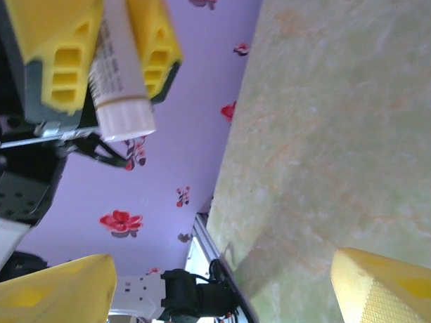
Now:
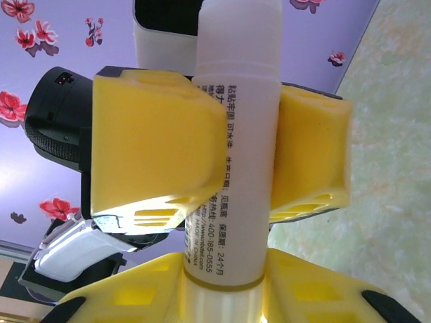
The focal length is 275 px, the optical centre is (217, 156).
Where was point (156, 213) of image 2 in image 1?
moved
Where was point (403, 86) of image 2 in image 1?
[288, 60]
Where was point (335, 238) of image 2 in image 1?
[257, 204]
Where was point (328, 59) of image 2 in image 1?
[234, 50]
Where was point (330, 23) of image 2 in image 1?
[229, 17]
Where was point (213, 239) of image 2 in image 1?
moved
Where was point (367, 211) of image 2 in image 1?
[276, 172]
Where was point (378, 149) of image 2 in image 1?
[278, 117]
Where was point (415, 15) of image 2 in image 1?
[288, 1]
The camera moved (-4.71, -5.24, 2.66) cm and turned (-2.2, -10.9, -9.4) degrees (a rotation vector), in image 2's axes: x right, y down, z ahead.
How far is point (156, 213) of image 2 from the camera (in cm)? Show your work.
In image 1: it moved, so can't triangulate
Depth by eye ≈ 7.0 cm
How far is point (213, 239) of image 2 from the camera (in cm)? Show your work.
In image 1: it moved, so can't triangulate
Depth by eye ≈ 7.0 cm
